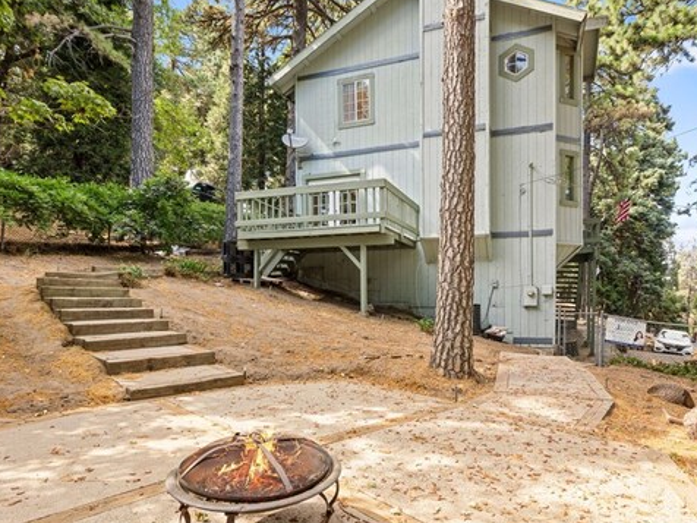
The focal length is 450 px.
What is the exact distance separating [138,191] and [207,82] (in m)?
16.7

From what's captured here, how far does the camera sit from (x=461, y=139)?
6167 mm

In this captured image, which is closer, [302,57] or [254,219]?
[254,219]

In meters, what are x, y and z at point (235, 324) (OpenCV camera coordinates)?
(-1.97, 1.11, 7.92)

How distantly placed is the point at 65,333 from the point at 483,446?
5669 millimetres

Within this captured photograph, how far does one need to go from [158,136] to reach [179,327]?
13449 mm

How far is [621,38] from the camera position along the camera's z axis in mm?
13150

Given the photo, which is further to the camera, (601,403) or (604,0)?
(604,0)

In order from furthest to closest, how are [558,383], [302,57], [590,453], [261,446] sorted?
[302,57] → [558,383] → [590,453] → [261,446]

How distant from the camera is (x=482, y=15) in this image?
11522 mm

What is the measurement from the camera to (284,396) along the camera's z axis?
5222mm

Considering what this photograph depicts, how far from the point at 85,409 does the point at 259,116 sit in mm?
15763

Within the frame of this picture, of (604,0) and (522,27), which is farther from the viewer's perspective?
(604,0)

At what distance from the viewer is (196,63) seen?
25632mm

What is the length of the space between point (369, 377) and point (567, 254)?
26.3 ft

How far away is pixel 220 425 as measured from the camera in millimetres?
4131

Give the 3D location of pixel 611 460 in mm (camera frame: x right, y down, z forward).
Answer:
(2142, 1622, 3536)

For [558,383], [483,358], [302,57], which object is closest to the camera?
[558,383]

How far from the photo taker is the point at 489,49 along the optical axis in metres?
11.7

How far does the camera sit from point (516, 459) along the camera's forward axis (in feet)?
11.6

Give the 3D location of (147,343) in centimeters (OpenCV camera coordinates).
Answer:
(-286, 117, 650)

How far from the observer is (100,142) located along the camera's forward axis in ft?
54.9

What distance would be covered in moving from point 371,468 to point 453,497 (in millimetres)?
652
